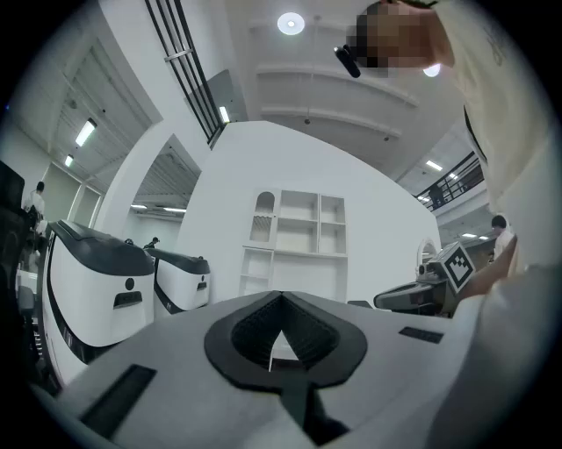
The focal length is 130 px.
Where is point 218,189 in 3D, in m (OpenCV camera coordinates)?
(-0.919, -0.489, 1.736)

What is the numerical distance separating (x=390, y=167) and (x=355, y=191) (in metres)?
4.38

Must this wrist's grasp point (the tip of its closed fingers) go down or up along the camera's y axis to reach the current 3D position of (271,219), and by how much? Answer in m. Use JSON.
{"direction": "up", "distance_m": 0.097}

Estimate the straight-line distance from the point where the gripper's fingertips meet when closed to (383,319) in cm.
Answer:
7.5

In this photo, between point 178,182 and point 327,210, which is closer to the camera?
point 327,210

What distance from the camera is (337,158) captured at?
6.419 ft

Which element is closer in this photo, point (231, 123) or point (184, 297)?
point (184, 297)

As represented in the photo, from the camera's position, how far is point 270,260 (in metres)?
1.42

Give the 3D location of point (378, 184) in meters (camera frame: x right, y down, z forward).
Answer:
(1.526, -0.636, 1.802)

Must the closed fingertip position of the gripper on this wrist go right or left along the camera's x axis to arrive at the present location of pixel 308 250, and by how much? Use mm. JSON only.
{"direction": "right", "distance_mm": 282}

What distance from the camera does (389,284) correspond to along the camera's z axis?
1312 mm

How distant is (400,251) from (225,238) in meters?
2.33

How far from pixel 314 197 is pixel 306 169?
2.007 feet

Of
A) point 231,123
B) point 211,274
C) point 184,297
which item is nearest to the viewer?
point 184,297

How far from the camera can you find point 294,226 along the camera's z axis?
1.52 m

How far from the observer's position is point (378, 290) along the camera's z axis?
1.29 m

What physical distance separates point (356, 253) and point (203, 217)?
6.562 ft

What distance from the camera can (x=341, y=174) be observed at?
183.7cm

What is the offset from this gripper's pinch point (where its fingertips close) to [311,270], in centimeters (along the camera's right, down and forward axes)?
(30.5, 46.0, 127.8)

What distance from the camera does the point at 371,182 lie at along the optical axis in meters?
1.80

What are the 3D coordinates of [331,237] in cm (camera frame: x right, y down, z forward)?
(57.4, 15.5, 149.7)

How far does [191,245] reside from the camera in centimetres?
147.3

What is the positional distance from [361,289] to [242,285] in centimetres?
131.9

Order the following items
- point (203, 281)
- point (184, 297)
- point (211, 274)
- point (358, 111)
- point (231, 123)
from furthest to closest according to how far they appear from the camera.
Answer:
point (358, 111), point (231, 123), point (211, 274), point (203, 281), point (184, 297)

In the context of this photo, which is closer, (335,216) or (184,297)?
(184,297)

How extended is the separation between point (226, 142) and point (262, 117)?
3.40 metres

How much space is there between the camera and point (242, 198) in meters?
1.67
